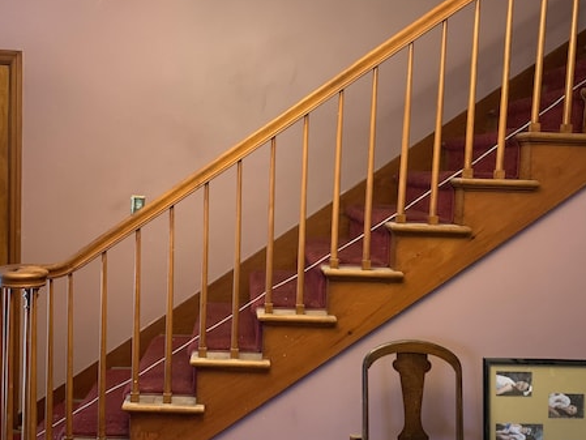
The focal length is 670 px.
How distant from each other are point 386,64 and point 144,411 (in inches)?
85.8

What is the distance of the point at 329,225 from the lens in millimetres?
3637

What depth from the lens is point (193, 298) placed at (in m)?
3.57

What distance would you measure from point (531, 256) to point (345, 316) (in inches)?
30.0

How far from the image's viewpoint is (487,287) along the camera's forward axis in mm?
2632

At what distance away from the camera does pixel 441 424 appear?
2664mm

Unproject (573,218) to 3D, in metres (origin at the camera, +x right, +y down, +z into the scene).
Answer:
(1.09, 0.00, 2.64)

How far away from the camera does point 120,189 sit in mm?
3537

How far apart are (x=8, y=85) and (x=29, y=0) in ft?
1.47

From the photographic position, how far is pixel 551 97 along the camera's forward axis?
311 centimetres

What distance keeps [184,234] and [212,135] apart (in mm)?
545

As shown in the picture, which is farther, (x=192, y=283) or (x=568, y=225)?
(x=192, y=283)

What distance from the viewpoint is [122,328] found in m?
3.53

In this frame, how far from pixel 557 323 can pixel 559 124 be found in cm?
84

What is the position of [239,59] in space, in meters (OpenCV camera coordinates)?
(-0.28, -0.84, 3.56)

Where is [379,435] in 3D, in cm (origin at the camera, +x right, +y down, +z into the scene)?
(34, 85, 265)

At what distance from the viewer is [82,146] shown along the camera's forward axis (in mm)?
3512

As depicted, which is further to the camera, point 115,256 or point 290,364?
point 115,256

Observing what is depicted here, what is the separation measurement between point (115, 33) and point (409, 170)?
1704 mm

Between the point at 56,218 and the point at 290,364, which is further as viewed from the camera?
the point at 56,218

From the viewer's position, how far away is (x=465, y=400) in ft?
8.74
